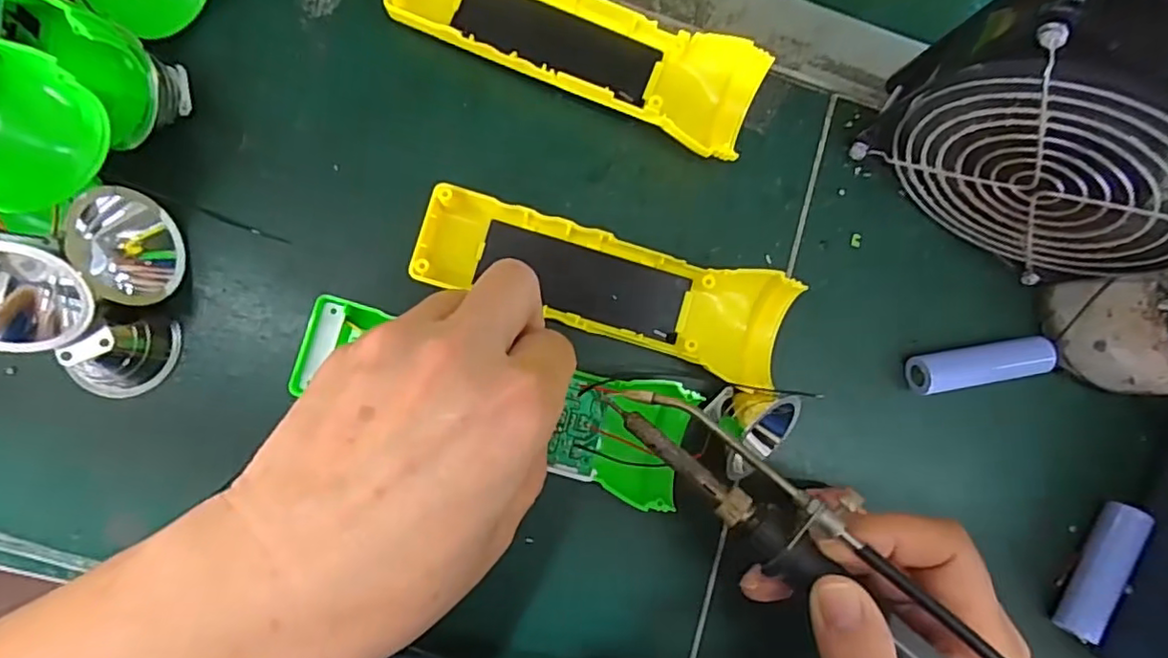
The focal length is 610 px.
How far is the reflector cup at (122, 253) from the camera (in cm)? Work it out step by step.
Edge pixels: (61, 248), (186, 248)
True size ≈ 4.9 cm
Size in pixels = 186 - 61 = 125 px
Depth = focal length * true size / size in pixels = 610 * 4.9 / 125 = 23.9 cm
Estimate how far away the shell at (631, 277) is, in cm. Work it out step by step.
Edge pixels: (423, 219), (776, 334)
True size ≈ 16.1 cm
Size in pixels = sqrt((776 - 423)^2 + (334 - 219)^2) = 371 px
Depth = focal length * true size / size in pixels = 610 * 16.1 / 371 = 26.5 cm
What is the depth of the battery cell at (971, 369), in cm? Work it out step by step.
Edge pixels: (904, 378), (1056, 351)
True size ≈ 7.3 cm
Size in pixels = sqrt((1056 - 904)^2 + (378 - 351)^2) = 154 px
Depth = focal length * true size / size in pixels = 610 * 7.3 / 154 = 28.9 cm
